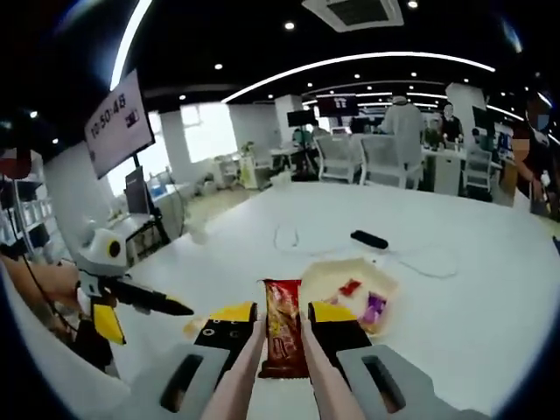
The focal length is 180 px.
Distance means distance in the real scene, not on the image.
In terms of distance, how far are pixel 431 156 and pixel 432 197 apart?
6.290 ft

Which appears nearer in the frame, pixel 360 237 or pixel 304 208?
pixel 360 237

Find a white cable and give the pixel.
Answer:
(297, 240)

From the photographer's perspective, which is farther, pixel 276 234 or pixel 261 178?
pixel 261 178

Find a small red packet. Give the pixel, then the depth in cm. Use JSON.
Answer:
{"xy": [349, 286], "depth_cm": 33.1}

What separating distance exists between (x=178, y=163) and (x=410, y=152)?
15.503ft

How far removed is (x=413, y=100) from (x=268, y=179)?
5.21 meters

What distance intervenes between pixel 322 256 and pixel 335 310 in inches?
14.89

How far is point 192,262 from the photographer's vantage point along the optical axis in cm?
53.0

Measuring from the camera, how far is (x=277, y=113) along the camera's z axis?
18.101 ft

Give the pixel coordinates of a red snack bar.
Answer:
(282, 337)

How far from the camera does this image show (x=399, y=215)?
0.56m

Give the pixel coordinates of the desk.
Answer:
(455, 262)

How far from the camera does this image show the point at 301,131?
12.026 feet

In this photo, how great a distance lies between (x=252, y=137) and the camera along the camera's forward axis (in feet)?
17.77

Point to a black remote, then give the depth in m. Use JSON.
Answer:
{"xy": [368, 238], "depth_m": 0.466}

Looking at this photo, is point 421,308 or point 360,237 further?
point 360,237

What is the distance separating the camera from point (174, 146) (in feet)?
12.66

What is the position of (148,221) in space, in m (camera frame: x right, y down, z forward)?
(-0.596, 0.021, 0.662)

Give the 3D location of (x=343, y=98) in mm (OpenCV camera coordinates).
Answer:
(874, -1722, 2187)

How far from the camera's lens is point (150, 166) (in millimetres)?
3472

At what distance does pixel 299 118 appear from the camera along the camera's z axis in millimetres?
3496
